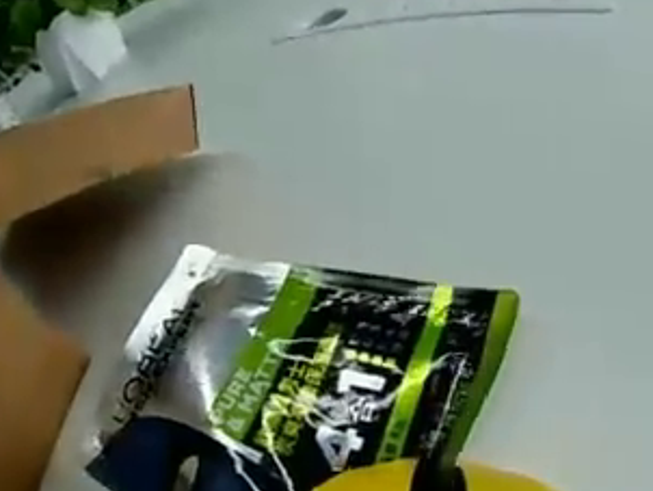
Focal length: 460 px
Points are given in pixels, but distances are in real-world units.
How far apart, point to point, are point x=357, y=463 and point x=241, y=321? About 3.1 in.
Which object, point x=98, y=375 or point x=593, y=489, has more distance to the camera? That would be point x=98, y=375.
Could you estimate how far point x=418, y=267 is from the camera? It's roughly 6.7 in from the lens.
